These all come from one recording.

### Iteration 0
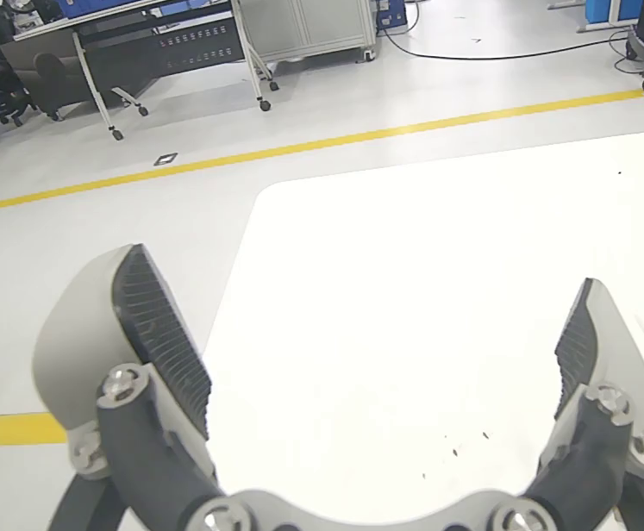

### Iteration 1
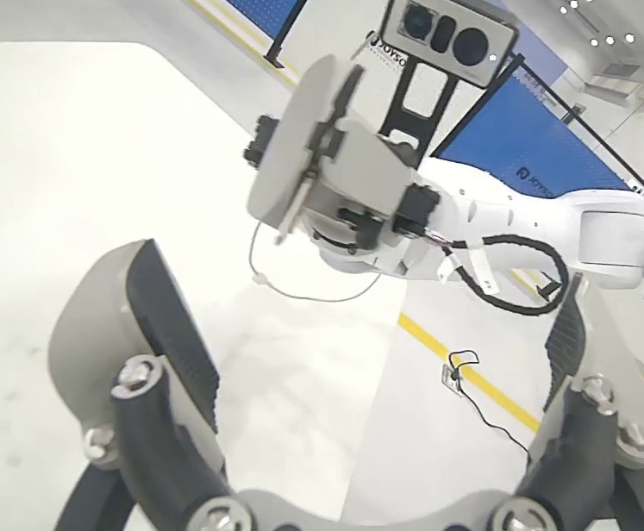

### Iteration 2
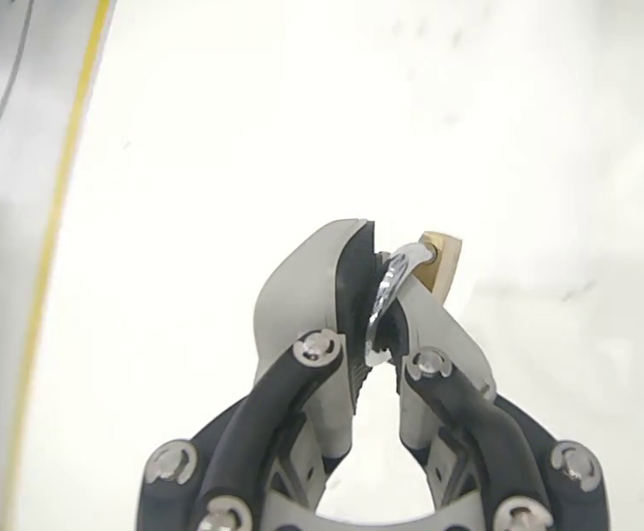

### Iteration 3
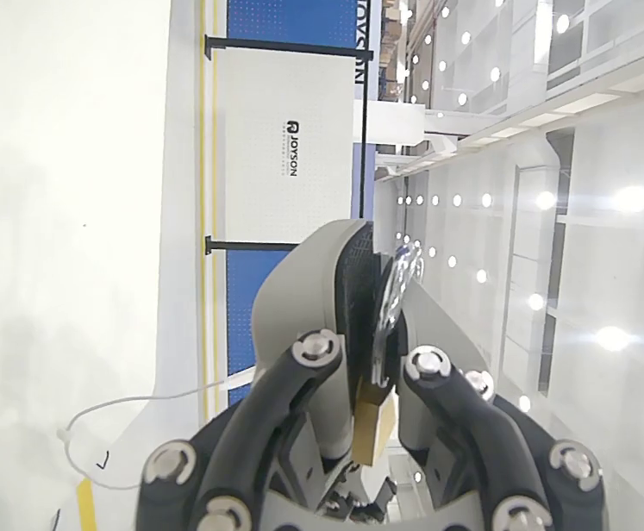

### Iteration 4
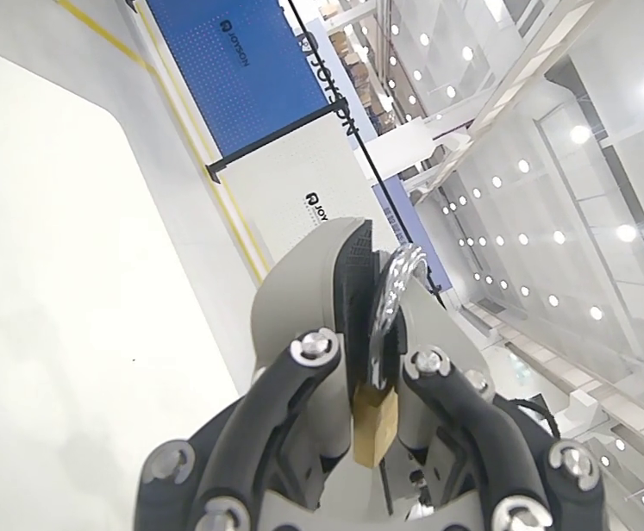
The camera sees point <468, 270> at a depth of 713 cm.
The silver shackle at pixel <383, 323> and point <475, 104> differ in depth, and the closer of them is the silver shackle at pixel <383, 323>.
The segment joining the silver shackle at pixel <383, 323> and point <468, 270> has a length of 748 cm.
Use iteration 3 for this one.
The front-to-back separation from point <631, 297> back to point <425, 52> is 332 cm.
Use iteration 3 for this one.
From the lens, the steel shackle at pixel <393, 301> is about 11 cm away.
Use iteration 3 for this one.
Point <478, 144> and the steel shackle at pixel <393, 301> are 685 cm apart.
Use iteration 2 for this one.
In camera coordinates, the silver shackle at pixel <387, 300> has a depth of 11 cm.
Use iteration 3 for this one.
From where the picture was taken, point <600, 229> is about 423 cm away.
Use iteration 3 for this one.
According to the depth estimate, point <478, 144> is 621 cm from the camera.
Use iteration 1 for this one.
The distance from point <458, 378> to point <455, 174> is 172 cm.
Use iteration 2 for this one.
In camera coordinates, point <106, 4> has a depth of 192 cm.
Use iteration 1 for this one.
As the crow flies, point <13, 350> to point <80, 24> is 231 cm.
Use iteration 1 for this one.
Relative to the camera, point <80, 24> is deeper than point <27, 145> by 161 cm.
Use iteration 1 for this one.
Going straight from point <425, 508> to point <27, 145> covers 137 cm.
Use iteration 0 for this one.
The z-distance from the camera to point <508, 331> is 31 cm.
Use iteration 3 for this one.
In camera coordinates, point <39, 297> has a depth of 35 cm.
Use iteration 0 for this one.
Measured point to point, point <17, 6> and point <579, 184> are 435 cm apart.
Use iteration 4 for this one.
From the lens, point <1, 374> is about 31 cm away.
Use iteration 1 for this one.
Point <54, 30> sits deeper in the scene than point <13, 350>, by 158 cm.
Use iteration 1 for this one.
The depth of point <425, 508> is 126 cm.
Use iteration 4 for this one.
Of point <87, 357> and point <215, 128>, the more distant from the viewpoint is point <215, 128>.
